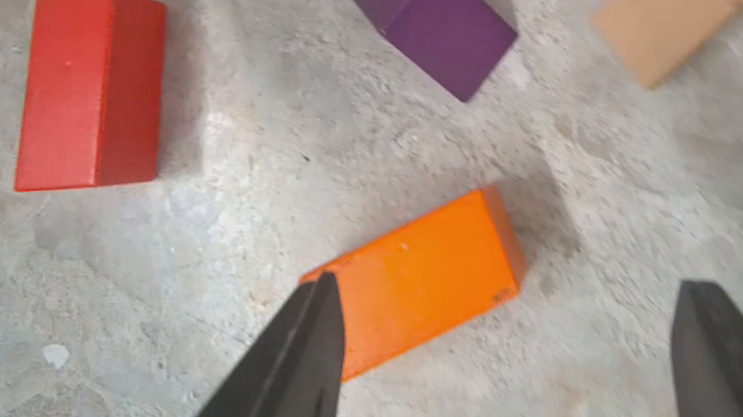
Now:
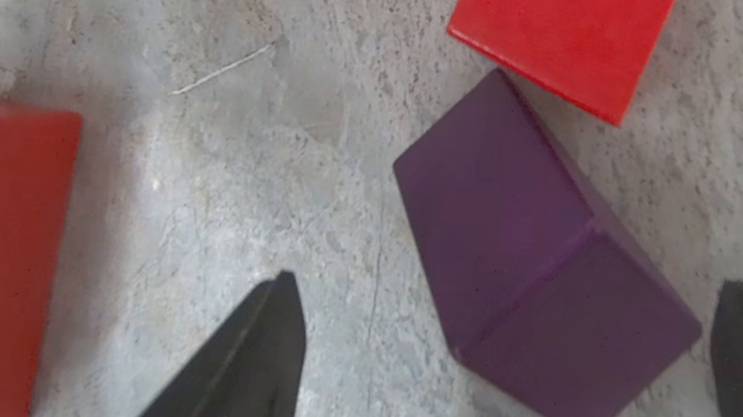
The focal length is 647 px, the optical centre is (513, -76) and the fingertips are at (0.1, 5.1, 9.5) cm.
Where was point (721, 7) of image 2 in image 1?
out of view
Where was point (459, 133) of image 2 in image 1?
out of view
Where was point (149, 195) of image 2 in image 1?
[213, 39]
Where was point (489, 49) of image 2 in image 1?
out of view
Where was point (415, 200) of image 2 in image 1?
[364, 3]
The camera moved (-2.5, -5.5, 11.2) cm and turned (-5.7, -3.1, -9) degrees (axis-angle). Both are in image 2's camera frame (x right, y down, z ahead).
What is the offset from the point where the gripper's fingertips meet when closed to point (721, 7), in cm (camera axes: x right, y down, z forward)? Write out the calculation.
Same point in image 1: out of view, so can't triangulate
Depth by eye ≈ 12.7 cm
Right of the camera = (x - centre x) × depth / focal length = (721 - 513) × 12.7 / 647 = 4.1 cm
Down from the camera = (y - centre y) × depth / focal length = (7 - (-76)) × 12.7 / 647 = 1.6 cm
Offset = (right, down, depth) - fingertips = (4.1, 1.6, 12.7) - (0.1, 5.1, 9.5) = (4.0, -3.5, 3.2) cm
Between the fingers? no
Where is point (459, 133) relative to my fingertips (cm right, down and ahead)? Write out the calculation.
Same point in image 1: out of view, so can't triangulate
Depth by eye ≈ 12.3 cm
Right of the camera ≈ -1.0 cm
Down from the camera ≈ 3.7 cm
Offset = (right, down, depth) - fingertips = (-1.0, 3.7, 12.3) - (0.1, 5.1, 9.5) = (-1.1, -1.4, 2.8) cm
Between the fingers? no
